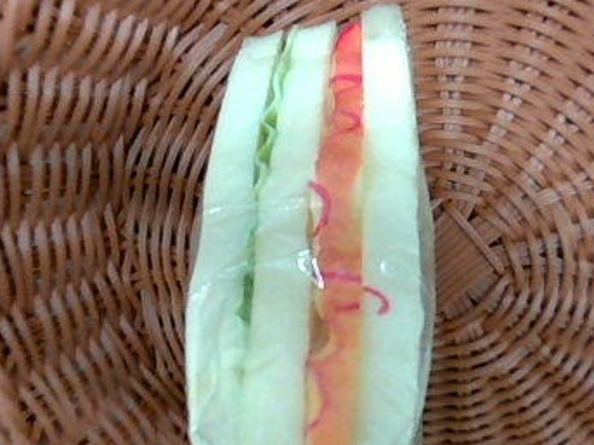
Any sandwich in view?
Yep
